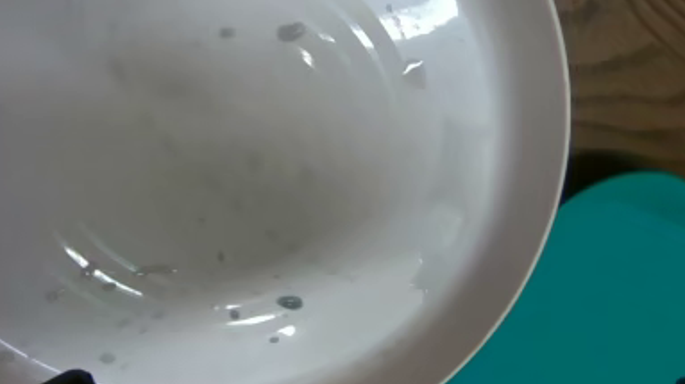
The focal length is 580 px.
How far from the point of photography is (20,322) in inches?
6.69

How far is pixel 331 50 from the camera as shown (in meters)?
0.165

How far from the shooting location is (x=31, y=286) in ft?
0.551

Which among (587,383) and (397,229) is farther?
(587,383)

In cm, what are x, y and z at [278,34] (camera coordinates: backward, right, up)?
(-16.1, -1.7, 4.3)

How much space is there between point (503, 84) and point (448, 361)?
0.086 m

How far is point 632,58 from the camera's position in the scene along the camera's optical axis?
19.2 centimetres

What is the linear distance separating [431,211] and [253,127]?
0.060 meters

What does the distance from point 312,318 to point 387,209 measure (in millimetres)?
42

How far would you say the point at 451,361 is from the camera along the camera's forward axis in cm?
17.8

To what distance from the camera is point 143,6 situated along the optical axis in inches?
5.96

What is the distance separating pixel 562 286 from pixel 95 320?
0.161 metres

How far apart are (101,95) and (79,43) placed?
0.014 m

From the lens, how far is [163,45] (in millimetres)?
156

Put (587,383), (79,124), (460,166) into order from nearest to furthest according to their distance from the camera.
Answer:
(79,124) < (460,166) < (587,383)

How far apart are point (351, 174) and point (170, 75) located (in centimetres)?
5.8

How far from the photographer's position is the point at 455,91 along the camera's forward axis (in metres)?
0.174

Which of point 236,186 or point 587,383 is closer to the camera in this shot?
point 236,186

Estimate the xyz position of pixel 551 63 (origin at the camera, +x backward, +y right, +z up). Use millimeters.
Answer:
(-158, 58, 36)

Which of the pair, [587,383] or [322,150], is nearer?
[322,150]

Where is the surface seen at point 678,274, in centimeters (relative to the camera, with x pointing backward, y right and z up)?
(-22.8, 13.8, -3.4)

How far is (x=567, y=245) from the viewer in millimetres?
209

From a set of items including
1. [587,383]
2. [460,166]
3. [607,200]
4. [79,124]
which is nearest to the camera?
[79,124]
